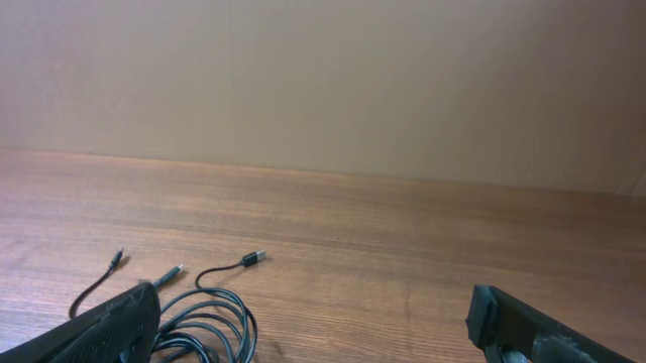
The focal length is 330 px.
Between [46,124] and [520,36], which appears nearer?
[520,36]

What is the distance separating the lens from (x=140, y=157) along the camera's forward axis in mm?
666

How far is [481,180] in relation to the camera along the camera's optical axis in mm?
616

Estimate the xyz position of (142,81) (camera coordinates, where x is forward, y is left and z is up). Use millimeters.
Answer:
(599, 326, 183)

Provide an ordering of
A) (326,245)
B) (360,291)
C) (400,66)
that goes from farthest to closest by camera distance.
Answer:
(400,66)
(326,245)
(360,291)

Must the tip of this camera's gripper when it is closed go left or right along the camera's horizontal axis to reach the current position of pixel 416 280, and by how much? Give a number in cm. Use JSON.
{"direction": "right", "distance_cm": 10.9}

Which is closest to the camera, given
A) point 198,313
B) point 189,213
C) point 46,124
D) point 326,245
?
point 198,313

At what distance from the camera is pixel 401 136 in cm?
59.4

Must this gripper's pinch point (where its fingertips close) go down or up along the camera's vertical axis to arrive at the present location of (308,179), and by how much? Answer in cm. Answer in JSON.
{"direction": "up", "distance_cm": 3.6}

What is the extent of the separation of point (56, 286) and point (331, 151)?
443 millimetres

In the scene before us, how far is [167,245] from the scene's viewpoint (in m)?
0.41

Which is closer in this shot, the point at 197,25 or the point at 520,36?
the point at 520,36

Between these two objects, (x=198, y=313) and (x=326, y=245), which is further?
(x=326, y=245)

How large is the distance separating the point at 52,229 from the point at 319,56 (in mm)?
462

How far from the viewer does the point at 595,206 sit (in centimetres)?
54.9

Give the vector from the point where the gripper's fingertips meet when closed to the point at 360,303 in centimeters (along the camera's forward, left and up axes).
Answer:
(24.2, -4.2, -9.2)

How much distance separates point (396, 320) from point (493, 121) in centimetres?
41.1

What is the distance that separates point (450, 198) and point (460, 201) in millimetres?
17

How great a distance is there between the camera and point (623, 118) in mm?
539

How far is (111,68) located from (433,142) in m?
0.60

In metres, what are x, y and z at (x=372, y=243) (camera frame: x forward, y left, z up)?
(0.431, -0.070, -0.083)

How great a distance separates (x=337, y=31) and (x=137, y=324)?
0.53m

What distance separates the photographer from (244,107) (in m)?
0.60

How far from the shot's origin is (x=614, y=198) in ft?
1.90

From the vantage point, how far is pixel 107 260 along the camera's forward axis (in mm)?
379

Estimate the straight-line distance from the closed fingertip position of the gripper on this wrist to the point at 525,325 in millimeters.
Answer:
51

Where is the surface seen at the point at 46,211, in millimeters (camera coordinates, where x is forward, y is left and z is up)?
(471, 397, -45)
